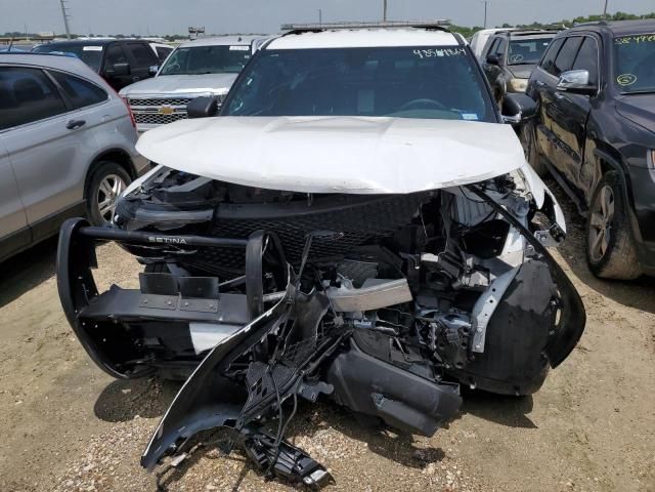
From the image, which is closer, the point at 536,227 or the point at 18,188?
the point at 536,227

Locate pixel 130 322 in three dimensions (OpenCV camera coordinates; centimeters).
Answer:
(-94, 36, 254)

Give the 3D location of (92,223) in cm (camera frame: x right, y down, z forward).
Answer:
(-224, -21, 510)

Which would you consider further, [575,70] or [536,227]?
[575,70]

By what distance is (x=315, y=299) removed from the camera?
2463mm

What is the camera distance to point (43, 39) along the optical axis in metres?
23.6

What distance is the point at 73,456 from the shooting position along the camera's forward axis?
2641 mm

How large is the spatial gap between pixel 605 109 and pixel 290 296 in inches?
134

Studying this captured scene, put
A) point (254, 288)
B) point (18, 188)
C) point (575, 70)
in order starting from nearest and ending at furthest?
point (254, 288)
point (18, 188)
point (575, 70)

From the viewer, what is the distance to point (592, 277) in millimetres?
4293

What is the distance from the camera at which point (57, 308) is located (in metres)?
4.11

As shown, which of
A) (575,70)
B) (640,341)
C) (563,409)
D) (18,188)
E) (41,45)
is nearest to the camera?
(563,409)

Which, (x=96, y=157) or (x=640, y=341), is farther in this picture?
(x=96, y=157)

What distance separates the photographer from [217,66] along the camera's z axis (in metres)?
9.34

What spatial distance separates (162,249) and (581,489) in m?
2.22

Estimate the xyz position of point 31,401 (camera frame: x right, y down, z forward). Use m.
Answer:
(-1.71, 0.89, 3.07)

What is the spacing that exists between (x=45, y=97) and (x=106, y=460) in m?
3.46

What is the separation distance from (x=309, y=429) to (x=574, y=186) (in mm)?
3671

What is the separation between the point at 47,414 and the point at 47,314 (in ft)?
4.19

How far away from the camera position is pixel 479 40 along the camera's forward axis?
13469 mm

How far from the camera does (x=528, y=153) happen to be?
694cm

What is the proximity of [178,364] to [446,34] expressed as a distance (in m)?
3.24

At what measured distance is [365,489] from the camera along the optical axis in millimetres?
2379
